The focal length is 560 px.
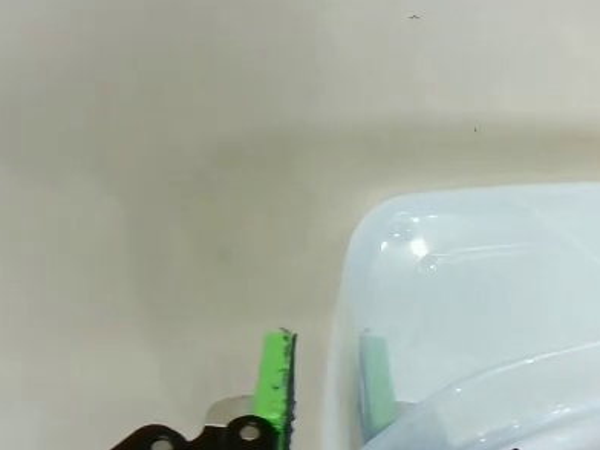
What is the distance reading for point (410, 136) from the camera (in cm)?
16.0

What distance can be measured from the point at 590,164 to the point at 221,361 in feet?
0.49

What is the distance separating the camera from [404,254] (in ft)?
0.59

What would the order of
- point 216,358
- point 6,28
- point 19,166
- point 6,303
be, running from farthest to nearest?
point 216,358 → point 6,303 → point 19,166 → point 6,28

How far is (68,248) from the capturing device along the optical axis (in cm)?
16.8

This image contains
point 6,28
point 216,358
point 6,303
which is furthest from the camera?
point 216,358

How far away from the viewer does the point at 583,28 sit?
0.14m

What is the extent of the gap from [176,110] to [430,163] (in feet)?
0.25

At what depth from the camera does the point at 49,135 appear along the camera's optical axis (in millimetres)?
147

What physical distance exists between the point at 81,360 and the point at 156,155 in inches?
3.59

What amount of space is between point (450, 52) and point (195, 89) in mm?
72

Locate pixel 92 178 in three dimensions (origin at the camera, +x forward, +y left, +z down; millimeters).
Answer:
(156, 61, -14)

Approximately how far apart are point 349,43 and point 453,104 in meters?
0.04

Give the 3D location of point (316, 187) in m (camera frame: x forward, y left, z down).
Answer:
(0.166, -0.005, -0.011)

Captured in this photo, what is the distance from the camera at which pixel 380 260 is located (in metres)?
0.18

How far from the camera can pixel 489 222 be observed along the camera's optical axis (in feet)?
0.59

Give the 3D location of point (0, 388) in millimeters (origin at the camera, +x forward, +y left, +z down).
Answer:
(199, 123, 67)

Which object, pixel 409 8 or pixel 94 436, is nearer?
pixel 409 8

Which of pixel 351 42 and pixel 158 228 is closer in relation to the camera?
pixel 351 42

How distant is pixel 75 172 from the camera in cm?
15.4

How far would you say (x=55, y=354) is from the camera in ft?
0.63

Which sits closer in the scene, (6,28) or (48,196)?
(6,28)

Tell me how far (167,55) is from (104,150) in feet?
0.11
